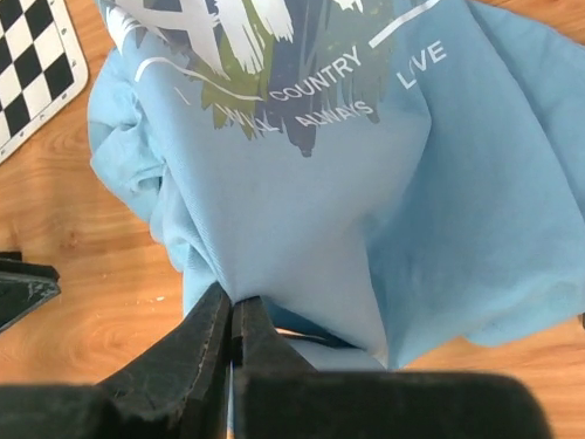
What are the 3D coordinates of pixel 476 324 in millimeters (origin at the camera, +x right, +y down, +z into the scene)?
(103, 59, 288)

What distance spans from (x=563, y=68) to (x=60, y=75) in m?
0.434

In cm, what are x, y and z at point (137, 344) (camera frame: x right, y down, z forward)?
(-14.0, 11.3, 43.9)

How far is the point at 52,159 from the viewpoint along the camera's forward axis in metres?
0.492

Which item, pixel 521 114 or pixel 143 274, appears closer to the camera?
pixel 521 114

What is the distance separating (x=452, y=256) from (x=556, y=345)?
8.4cm

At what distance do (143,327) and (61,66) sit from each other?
27.2 centimetres

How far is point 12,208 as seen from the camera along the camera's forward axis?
0.520m

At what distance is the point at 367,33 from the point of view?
29.6 centimetres

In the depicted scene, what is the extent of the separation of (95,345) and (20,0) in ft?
1.222

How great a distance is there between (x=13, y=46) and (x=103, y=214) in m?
0.228

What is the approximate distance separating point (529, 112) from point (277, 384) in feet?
0.924

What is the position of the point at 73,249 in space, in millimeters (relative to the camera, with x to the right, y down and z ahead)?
(-217, 30, 478)

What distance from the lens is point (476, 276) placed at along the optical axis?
0.280 metres

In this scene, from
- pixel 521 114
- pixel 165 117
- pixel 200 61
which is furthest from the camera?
pixel 521 114

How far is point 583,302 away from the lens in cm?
26.5

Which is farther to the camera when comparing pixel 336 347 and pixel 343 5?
pixel 343 5

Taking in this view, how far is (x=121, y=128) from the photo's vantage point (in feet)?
1.189

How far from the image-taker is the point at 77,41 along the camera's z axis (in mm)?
477

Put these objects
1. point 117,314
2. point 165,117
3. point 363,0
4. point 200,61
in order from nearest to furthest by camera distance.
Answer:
point 165,117
point 200,61
point 363,0
point 117,314

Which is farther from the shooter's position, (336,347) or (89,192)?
(89,192)

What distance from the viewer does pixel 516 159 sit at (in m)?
0.277

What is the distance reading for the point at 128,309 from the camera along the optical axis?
1.458 ft
